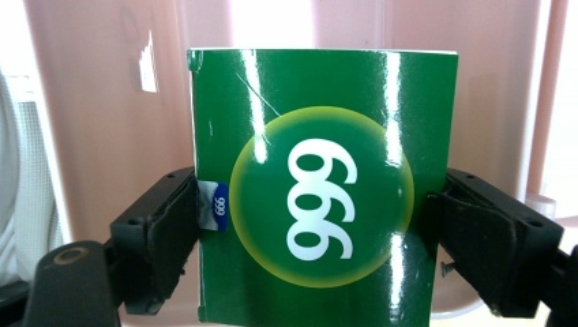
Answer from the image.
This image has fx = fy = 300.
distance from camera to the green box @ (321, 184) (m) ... 0.083
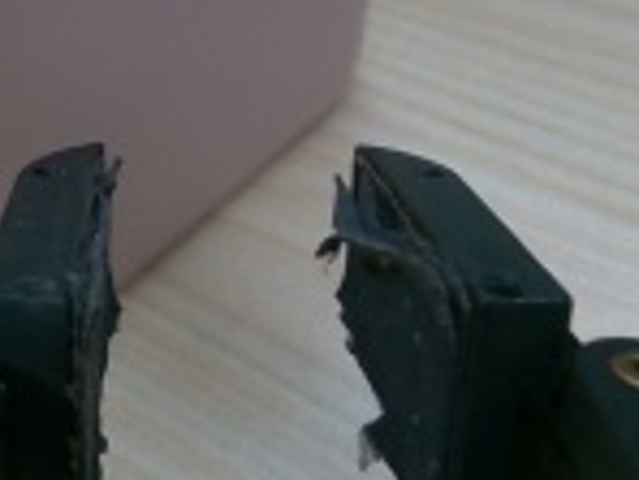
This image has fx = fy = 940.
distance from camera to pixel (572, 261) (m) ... 0.199
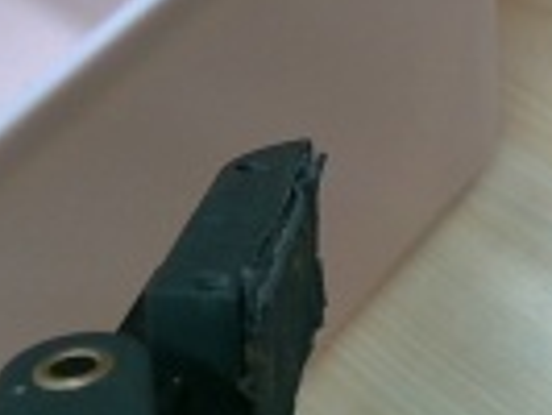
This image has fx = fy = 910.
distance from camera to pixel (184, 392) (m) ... 0.077
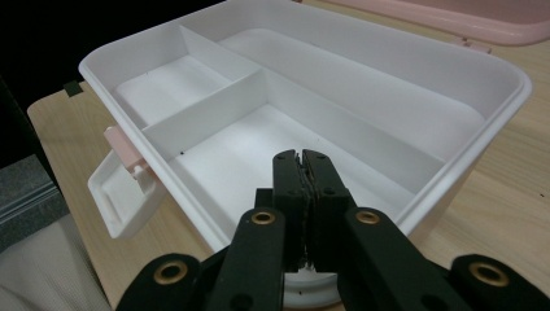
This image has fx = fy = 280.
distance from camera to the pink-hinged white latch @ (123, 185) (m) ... 0.137
